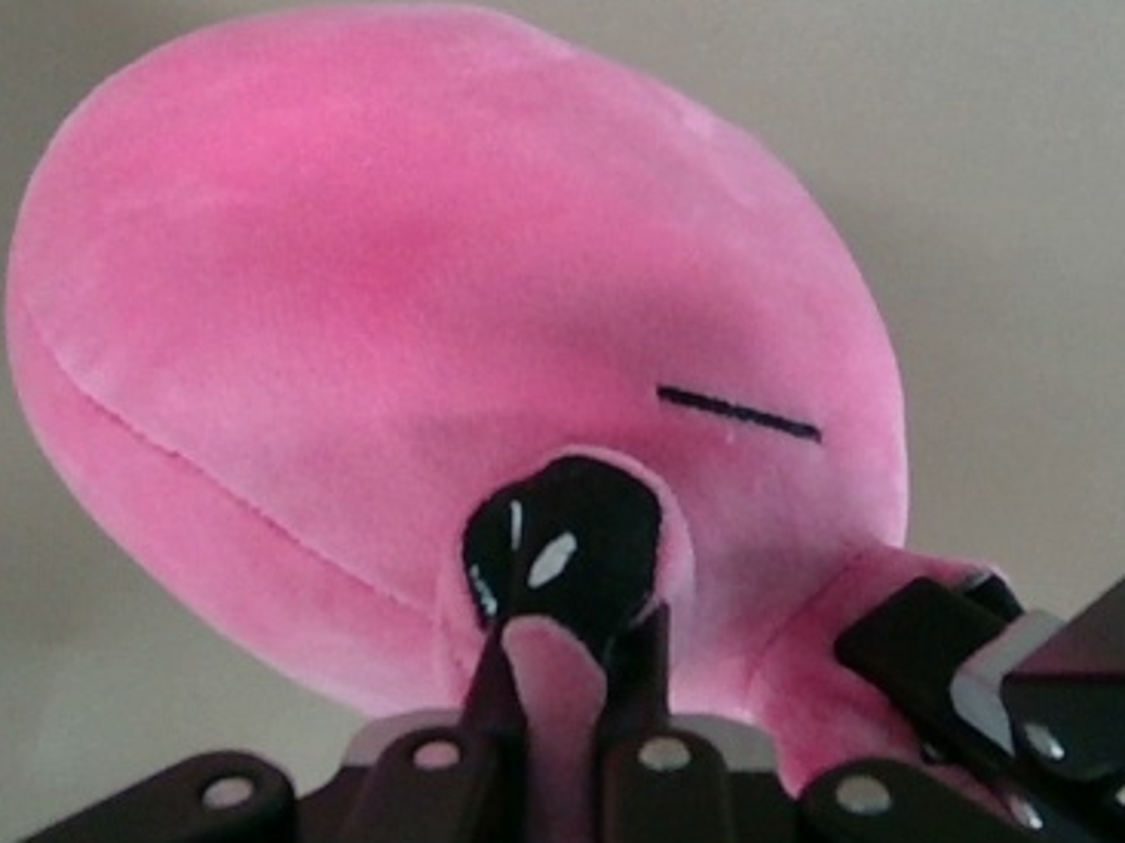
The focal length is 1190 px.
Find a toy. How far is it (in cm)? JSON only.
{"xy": [375, 277], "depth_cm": 19.6}
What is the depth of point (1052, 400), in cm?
63.8
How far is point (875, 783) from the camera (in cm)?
11.1
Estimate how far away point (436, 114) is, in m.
0.212
